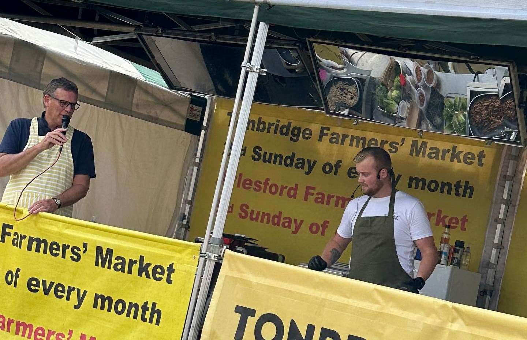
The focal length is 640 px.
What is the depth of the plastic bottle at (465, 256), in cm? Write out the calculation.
Opposite edges: (467, 246), (464, 269)
True span ≈ 20.4 cm
Span in the image = sqrt((467 - 464)^2 + (269 - 246)^2) = 23 px
Depth = focal length * true span / span in the image = 640 * 20.4 / 23 = 567.7 cm
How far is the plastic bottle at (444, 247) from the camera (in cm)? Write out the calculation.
Opposite edges: (447, 224), (442, 264)
True span ≈ 36.8 cm
Span in the image = sqrt((447 - 442)^2 + (264 - 224)^2) = 40 px
Depth = focal length * true span / span in the image = 640 * 36.8 / 40 = 588.8 cm
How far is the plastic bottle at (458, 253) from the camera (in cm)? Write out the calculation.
Opposite edges: (460, 240), (454, 266)
True span ≈ 23.6 cm
Span in the image = sqrt((460 - 454)^2 + (266 - 240)^2) = 27 px
Depth = focal length * true span / span in the image = 640 * 23.6 / 27 = 559.4 cm
